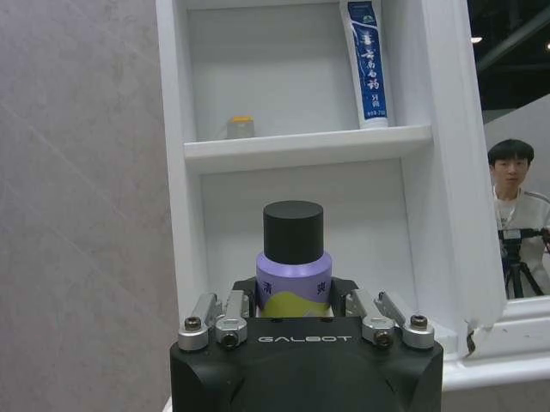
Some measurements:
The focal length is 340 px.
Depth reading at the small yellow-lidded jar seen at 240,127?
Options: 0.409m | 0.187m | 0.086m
0.409m
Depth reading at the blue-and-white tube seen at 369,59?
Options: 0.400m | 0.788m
0.400m
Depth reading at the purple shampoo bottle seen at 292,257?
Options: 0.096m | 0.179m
0.179m
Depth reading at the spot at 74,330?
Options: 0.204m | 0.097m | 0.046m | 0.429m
0.429m
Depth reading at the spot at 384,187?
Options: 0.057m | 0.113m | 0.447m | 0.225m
0.447m
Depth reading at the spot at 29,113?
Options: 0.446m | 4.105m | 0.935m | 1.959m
0.446m
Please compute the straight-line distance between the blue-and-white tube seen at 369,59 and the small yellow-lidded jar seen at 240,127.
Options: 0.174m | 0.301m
0.174m
